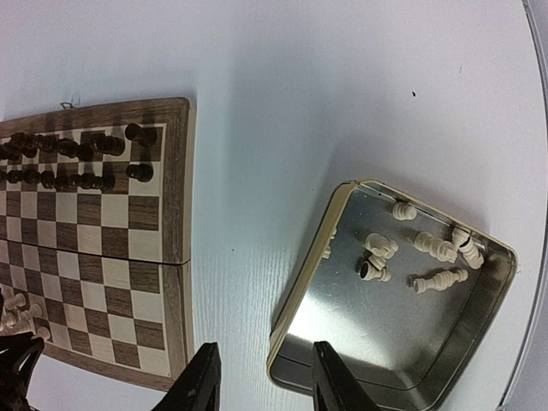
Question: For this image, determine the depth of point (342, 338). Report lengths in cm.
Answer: approximately 26.1 centimetres

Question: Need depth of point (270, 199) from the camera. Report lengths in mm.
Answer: approximately 259 millimetres

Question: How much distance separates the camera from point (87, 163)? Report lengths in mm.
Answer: approximately 242 millimetres

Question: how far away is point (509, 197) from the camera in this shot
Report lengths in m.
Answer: approximately 0.245 metres

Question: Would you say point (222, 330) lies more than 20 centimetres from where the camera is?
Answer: yes

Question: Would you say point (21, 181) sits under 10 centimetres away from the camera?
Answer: no

